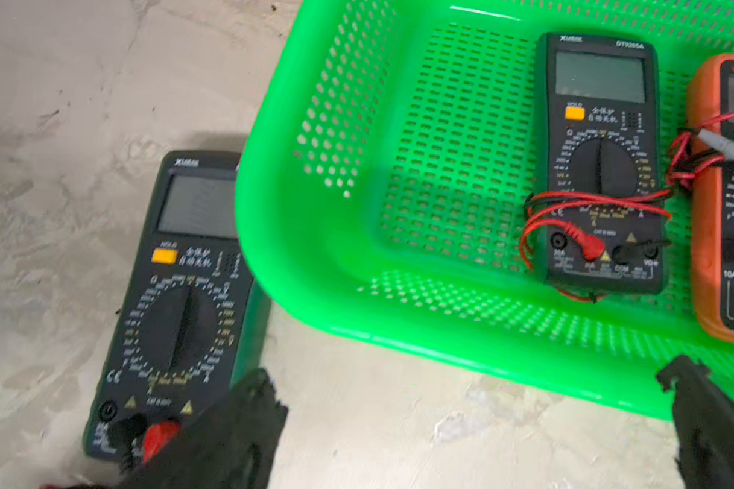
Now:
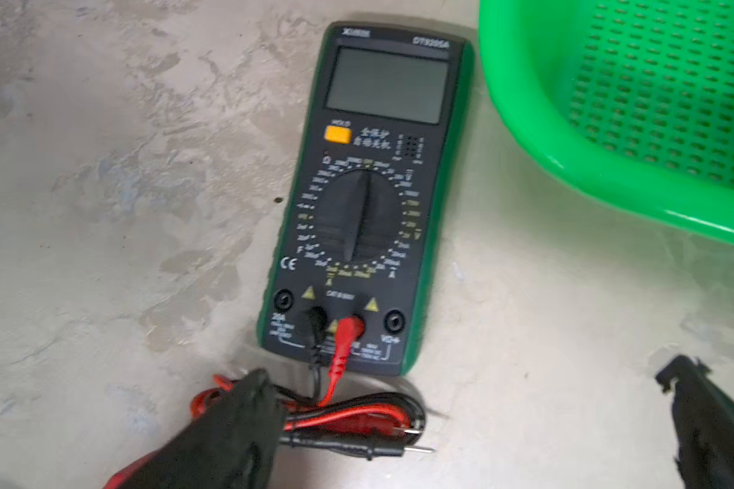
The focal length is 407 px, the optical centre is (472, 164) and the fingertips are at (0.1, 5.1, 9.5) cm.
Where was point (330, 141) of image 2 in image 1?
[157, 263]
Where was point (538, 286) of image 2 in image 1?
[348, 371]
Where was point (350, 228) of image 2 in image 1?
[171, 339]
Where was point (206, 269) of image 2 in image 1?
[47, 383]
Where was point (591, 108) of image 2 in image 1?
[398, 211]
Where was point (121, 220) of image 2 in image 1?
out of view
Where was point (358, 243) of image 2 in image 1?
[177, 353]
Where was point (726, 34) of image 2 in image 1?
[510, 141]
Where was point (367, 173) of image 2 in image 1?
[189, 289]
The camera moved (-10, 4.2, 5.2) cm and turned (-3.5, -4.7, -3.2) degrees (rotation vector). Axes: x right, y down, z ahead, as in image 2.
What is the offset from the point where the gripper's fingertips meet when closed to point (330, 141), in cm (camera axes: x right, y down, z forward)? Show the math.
In image 1: (157, 263)
Lens distortion: small
Corrected for the turn = (157, 263) rotated by (3.5, 4.7, 3.2) degrees = (206, 217)
Shift in x = 206 - 330 = -124 px
Pixels from centre = 206 - 472 = -266 px
Depth = (focal length * move right - pixels from centre * move ahead) / shift = (407 * (-10) - (-266) * 5.2) / (-124) = (-4070 - (-1383.2)) / (-124) = -2686.8 / (-124) = 21.7 cm
Right of the camera = (x - centre x) * depth / focal length = (330 - 472) * 21.7 / 407 = -7.6 cm
Down from the camera = (y - centre y) * depth / focal length = (141 - 164) * 21.7 / 407 = -1.2 cm
From the fingertips = (right, down, depth) - fingertips = (-7.6, -1.2, 21.7) - (0.1, 5.1, 9.5) = (-7.7, -6.3, 12.2) cm
Between the fingers? no
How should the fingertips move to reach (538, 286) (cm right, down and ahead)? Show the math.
In image 1: (348, 371)
Lens distortion: small
Corrected for the turn = (348, 371) rotated by (3.5, 4.7, 3.2) degrees = (377, 331)
Shift in x = 377 - 538 = -161 px
Pixels from centre = 377 - 472 = -95 px
Depth = (focal length * move right - pixels from centre * move ahead) / shift = (407 * (-10) - (-95) * 5.2) / (-161) = (-4070 - (-494)) / (-161) = -3576 / (-161) = 22.2 cm
Right of the camera ~ 3.6 cm
Down from the camera ~ 6.2 cm
From the fingertips = (right, down, depth) - fingertips = (3.6, 6.2, 22.2) - (0.1, 5.1, 9.5) = (3.5, 1.1, 12.7) cm
Between the fingers? no
